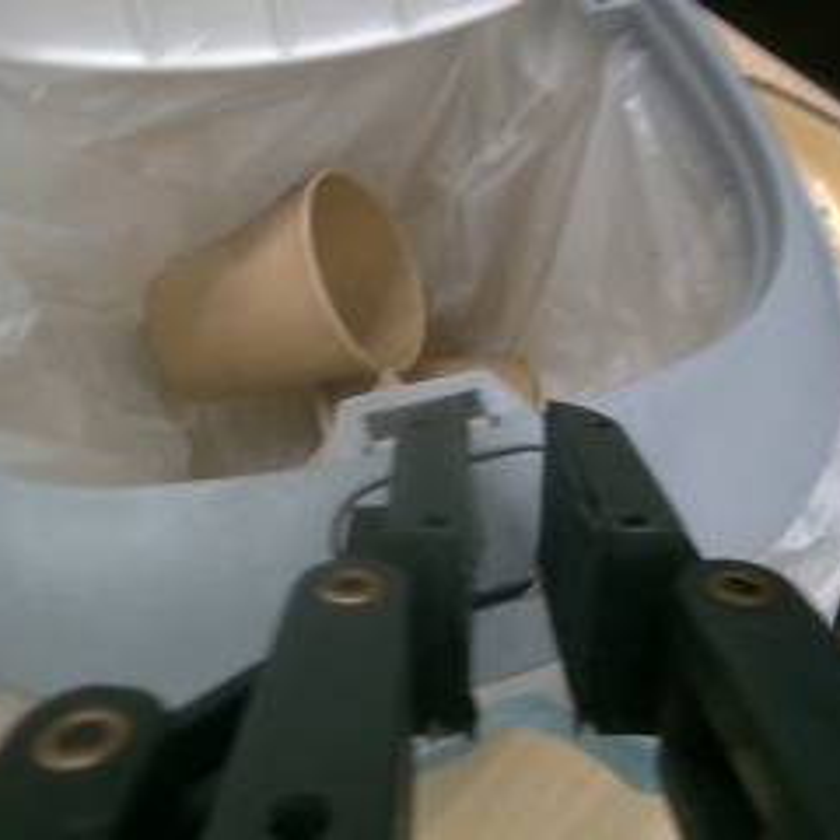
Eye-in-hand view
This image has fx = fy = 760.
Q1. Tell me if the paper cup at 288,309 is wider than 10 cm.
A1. No.

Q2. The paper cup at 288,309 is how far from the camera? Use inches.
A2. The paper cup at 288,309 sits about 9.7 in away.

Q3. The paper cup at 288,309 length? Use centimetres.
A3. I'd put the paper cup at 288,309 at 9.7 cm.

